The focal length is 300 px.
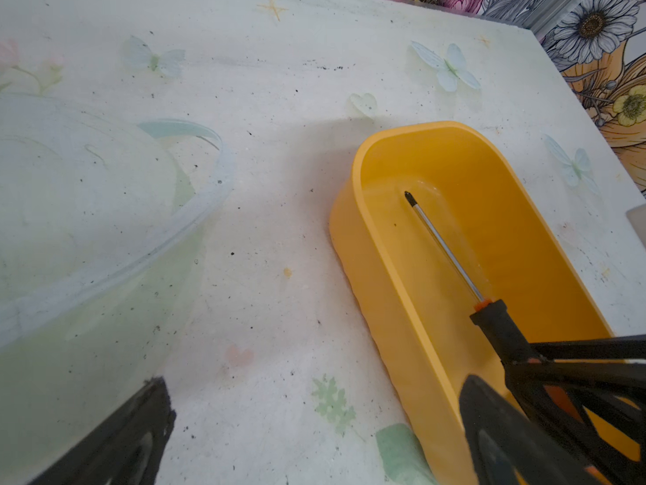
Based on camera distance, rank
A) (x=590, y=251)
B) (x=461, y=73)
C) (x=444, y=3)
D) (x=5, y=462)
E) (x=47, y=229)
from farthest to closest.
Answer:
(x=444, y=3), (x=461, y=73), (x=590, y=251), (x=47, y=229), (x=5, y=462)

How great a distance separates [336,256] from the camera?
232 mm

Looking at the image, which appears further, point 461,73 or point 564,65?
point 564,65

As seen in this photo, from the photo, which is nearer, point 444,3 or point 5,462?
point 5,462

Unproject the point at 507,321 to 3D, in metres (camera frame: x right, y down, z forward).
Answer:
(0.128, 0.051, 0.209)

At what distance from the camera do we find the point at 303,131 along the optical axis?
26.4 cm

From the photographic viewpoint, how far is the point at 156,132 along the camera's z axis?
21.0 cm

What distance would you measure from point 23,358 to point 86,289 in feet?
0.123

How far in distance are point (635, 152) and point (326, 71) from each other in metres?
0.687

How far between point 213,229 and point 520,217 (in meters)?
0.251

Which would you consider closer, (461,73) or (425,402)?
(425,402)

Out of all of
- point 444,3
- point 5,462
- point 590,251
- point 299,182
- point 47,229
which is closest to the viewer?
point 5,462

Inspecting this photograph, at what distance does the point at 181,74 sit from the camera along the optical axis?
0.775 feet

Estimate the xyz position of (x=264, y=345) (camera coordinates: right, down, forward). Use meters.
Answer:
(-0.037, 0.060, 0.190)

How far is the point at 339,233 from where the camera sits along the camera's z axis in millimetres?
215

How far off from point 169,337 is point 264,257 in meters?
0.073

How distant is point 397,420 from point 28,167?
0.906ft

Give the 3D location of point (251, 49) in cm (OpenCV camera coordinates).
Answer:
(-6.9, -17.4, 27.6)

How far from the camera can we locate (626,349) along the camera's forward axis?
16.1cm

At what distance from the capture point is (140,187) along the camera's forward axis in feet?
0.633

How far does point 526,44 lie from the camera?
1.829 ft

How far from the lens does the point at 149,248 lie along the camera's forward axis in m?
0.183

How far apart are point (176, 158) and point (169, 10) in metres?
0.149
